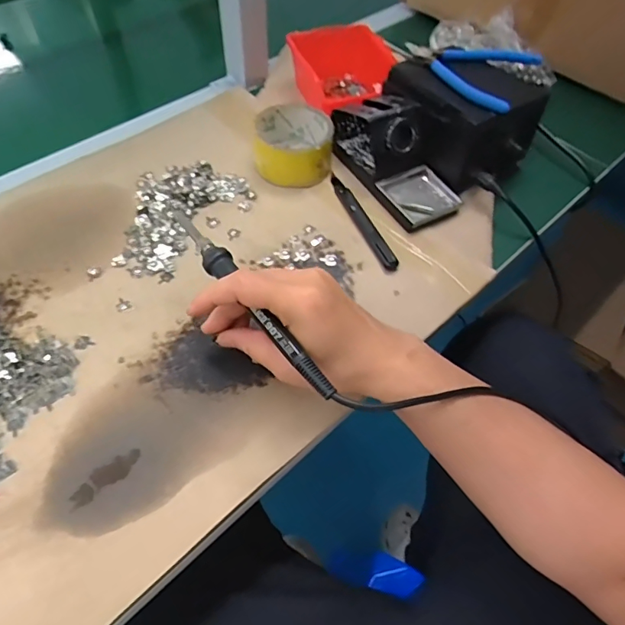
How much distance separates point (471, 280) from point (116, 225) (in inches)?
13.99

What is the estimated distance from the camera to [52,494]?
0.33 metres

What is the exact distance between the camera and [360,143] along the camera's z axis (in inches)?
22.03

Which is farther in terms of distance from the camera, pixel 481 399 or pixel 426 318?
pixel 426 318

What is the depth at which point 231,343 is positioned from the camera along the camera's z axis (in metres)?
0.36

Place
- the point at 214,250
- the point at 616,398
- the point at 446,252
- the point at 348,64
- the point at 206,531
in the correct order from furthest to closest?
1. the point at 616,398
2. the point at 348,64
3. the point at 446,252
4. the point at 214,250
5. the point at 206,531

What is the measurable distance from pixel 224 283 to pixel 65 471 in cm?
18.2

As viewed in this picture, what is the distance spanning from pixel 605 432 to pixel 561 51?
887mm

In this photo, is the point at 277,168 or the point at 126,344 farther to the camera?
the point at 277,168

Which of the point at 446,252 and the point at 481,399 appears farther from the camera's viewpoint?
the point at 446,252

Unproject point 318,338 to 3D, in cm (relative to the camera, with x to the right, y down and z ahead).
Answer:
(0.4, 1.7, 30.7)

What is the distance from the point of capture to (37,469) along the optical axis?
0.34 m

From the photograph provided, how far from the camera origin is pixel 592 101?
0.66 metres

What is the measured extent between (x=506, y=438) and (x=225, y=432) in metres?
0.20

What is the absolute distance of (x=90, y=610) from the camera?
0.960 feet

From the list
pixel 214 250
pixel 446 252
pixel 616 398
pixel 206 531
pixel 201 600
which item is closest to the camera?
pixel 206 531

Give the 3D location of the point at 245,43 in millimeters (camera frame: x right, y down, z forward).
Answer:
(-82, -329, 567)

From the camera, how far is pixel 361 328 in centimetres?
32.3

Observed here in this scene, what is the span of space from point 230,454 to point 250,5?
50.0cm

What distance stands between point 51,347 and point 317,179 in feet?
1.01

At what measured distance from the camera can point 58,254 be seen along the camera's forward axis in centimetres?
44.5

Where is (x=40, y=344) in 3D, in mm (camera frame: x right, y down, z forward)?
(-226, 27, 387)

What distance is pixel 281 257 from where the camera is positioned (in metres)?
0.46
